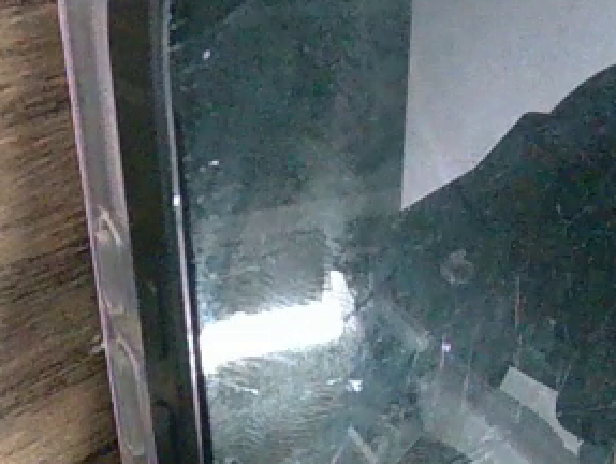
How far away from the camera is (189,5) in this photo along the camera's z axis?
69mm

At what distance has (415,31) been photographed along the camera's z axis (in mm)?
85

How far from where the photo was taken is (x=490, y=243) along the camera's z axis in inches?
3.94

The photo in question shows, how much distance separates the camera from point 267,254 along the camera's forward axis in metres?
0.080

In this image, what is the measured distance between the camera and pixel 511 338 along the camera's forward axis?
10.4 cm

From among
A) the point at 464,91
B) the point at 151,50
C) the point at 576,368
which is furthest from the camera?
the point at 576,368

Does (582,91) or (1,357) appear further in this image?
(582,91)

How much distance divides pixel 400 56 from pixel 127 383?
42 mm

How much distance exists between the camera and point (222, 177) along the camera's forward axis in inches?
2.94

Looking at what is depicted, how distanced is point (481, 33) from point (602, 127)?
0.081 ft

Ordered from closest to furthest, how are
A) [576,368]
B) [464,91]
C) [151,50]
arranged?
1. [151,50]
2. [464,91]
3. [576,368]

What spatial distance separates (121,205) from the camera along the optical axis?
74mm

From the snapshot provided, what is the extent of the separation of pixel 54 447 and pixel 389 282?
0.039 metres

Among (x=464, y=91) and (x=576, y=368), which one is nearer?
(x=464, y=91)

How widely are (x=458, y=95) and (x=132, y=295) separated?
4.0 cm

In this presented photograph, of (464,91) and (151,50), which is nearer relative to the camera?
(151,50)

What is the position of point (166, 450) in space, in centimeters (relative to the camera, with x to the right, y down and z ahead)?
(-1.4, 2.2, 8.2)

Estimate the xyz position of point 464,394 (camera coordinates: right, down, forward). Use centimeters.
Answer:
(1.9, 2.0, 10.3)

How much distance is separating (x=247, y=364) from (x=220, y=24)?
0.105ft

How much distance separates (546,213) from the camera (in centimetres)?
10.4

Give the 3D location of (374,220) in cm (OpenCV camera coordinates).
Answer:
(0.7, -0.1, 8.8)

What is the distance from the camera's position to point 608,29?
101mm
